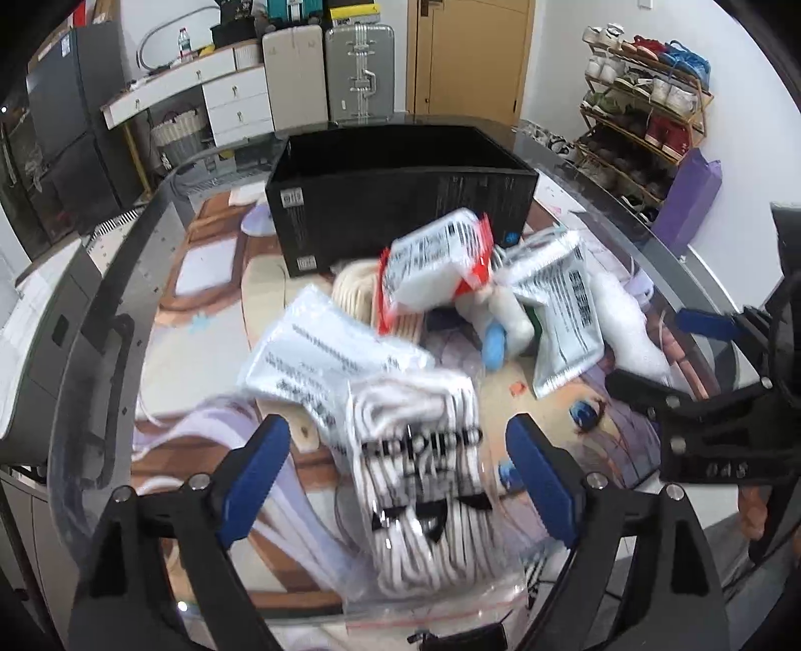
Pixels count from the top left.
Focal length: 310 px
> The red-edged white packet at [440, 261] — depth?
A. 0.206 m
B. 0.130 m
B
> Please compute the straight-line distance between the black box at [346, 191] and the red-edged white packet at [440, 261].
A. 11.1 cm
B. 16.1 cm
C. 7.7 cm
C
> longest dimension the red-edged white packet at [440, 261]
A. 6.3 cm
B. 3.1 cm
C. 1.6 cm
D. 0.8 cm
A
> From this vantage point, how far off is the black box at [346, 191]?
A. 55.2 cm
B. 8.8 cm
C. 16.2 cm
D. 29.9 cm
C
